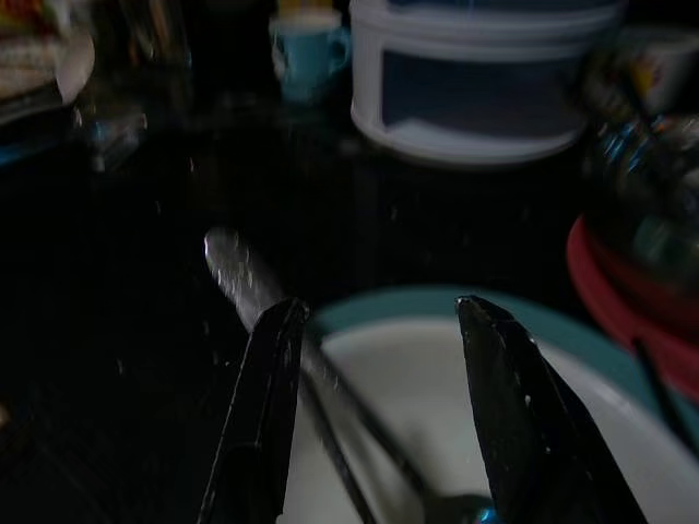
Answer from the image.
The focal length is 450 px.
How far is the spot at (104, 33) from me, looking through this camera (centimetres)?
That's 55.9 centimetres.
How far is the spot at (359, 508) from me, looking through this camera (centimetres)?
That's 15.4 centimetres.
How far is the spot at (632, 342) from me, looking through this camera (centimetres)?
That's 20.5 centimetres.
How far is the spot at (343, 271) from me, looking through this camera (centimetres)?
That's 28.2 centimetres.
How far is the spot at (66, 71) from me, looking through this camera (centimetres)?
That's 54.2 centimetres.
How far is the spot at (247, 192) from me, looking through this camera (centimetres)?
That's 36.8 centimetres.
